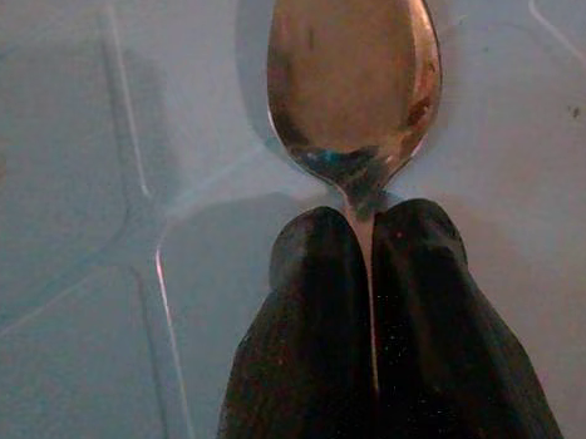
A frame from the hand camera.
### Along the viewing direction, how far away is the spot at <290, 235>? A rough figure will do. Tell me briefly.
Looks like 99 mm.

### Is the spot at <136, 148> nearer the camera than the spot at <23, 105>, or is it the reverse? Answer in a sentence.
The spot at <136, 148> sits closer.

### In terms of distance to the camera, which is greater: the spot at <329, 198> or the spot at <10, 228>? Tell me briefly.
Looks like the spot at <10, 228>.

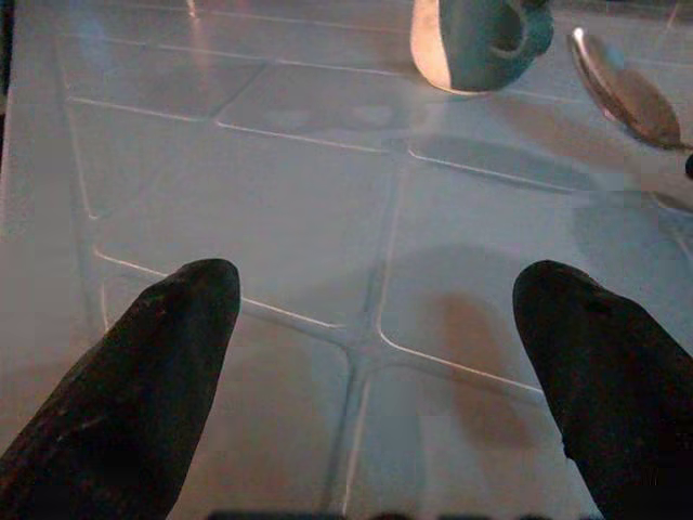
### Along the viewing direction, how far away is the spot at <605, 428>? A rough figure will do. Tell me briefly.
Looks like 69 mm.

### Is the spot at <554, 106> nearer the camera than the spot at <339, 226>, or is it the reverse? Answer in a sentence.
The spot at <339, 226> sits closer.

### In terms of distance to the camera, which is greater: the spot at <95, 251> or the spot at <489, 99>? Tell me briefly.
Looks like the spot at <489, 99>.

